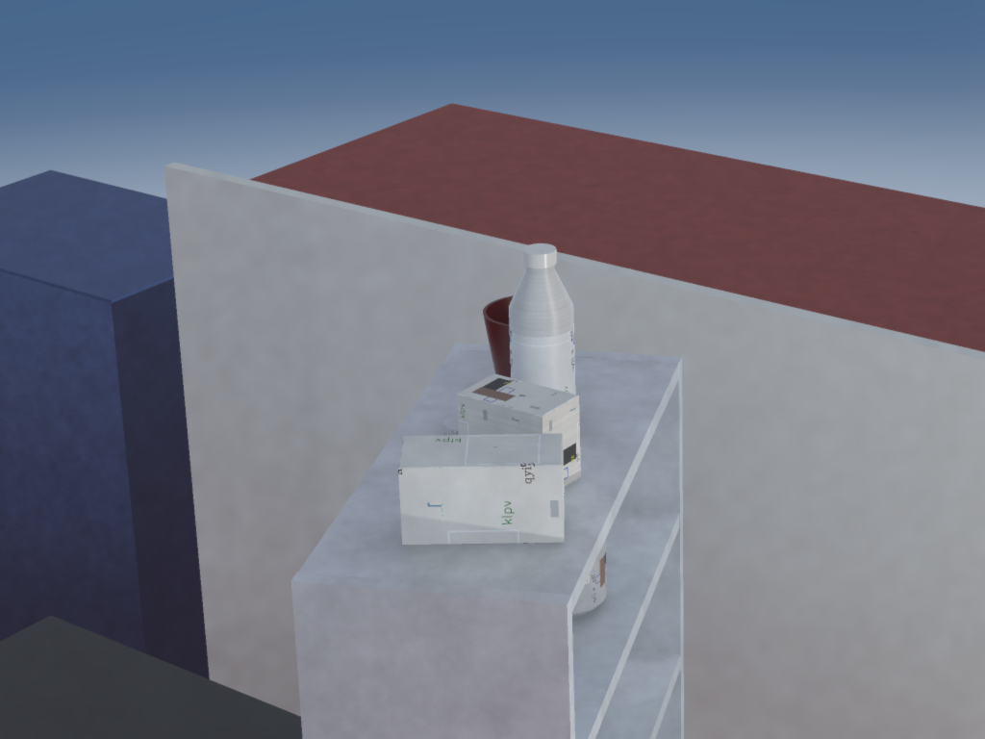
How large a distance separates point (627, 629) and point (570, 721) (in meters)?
0.27

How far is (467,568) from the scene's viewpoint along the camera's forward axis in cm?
203.9

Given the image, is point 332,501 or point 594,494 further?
point 332,501

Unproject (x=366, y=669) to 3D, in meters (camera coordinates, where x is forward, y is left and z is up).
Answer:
(2.042, 0.104, -0.248)

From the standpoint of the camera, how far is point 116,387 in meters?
4.36

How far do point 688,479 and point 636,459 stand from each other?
2.520ft

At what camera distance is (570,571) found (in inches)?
79.84

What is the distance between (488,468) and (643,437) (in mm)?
262

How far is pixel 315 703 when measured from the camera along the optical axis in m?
2.07

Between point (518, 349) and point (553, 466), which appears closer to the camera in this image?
point (553, 466)

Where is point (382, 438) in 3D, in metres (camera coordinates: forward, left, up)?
(3.317, 0.148, -0.092)

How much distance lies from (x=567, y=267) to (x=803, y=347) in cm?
34.0

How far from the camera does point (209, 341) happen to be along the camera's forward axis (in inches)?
136.94

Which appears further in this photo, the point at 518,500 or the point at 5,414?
the point at 5,414

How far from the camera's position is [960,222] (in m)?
7.15

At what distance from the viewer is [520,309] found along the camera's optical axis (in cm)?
221.7

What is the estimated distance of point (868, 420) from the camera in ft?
9.18

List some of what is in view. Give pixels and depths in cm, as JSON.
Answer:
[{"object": "bottle", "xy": [542, 324], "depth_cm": 221.2}]
